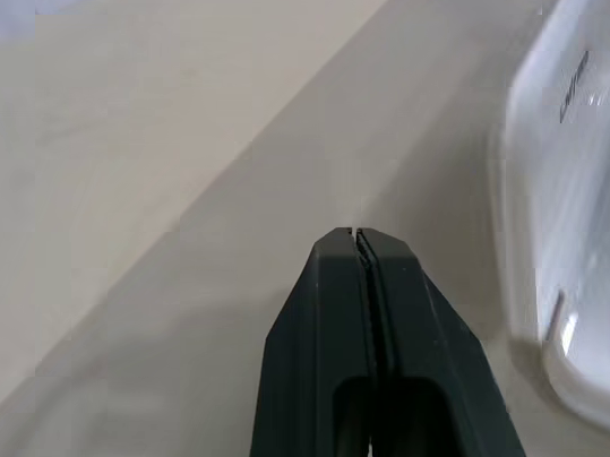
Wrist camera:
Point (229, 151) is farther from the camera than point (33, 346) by 7 cm.
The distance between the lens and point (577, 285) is 16 cm.
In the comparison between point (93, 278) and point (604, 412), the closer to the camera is point (604, 412).
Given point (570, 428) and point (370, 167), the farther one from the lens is point (370, 167).
